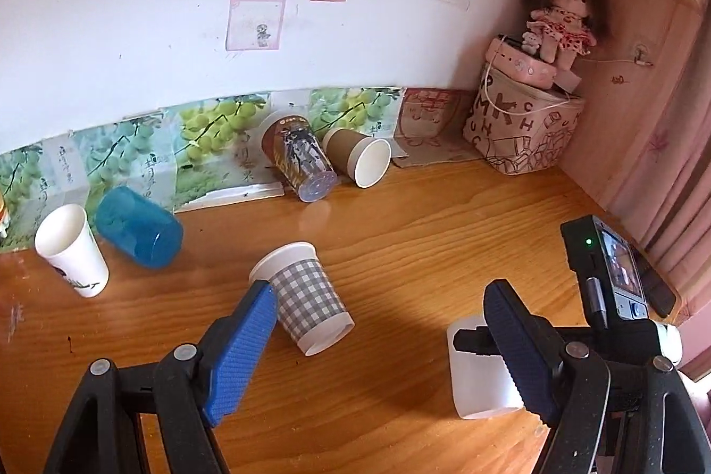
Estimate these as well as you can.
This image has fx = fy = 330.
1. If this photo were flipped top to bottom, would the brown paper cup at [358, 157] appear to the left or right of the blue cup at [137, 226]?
right
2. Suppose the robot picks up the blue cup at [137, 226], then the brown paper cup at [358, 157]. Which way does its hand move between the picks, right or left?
right
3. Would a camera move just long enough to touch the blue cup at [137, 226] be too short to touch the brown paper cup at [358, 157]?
yes
